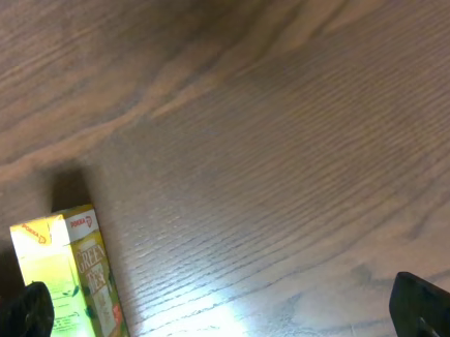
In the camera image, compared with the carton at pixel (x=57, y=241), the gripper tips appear lower.
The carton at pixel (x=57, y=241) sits 16.3 centimetres from the gripper's fingertips.
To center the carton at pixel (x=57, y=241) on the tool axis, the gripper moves 10.4 centimetres to the left and 5.5 centimetres down.
